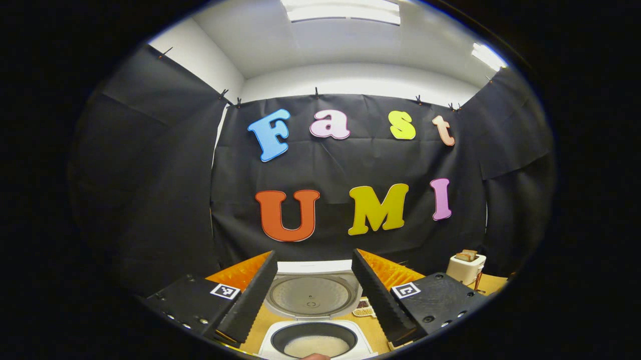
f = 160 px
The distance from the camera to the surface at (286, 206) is 71.2 cm.
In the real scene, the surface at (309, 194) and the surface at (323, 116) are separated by 47.6 cm, point to point.
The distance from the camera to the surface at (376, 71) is 122.5 cm.
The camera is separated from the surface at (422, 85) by 98.6 cm.
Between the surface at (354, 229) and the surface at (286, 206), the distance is 33.6 cm.
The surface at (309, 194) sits 72.1 cm from the camera.
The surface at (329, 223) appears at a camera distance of 70.6 cm.
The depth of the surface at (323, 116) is 79.5 cm.
